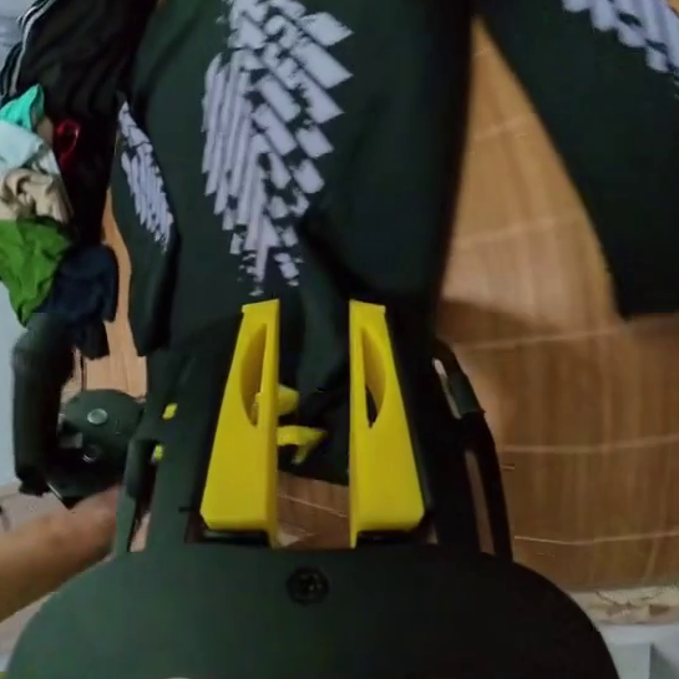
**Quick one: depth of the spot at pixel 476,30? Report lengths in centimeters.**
Estimated at 20.5 centimeters.

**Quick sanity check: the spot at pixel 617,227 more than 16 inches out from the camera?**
no

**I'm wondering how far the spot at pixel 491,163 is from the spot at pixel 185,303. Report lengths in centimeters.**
~41.9 centimeters

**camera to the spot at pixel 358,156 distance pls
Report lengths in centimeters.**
It's about 28.2 centimeters away.

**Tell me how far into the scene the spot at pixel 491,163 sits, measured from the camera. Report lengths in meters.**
0.224 meters or so.

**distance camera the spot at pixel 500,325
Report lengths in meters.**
The spot at pixel 500,325 sits about 0.237 meters away.

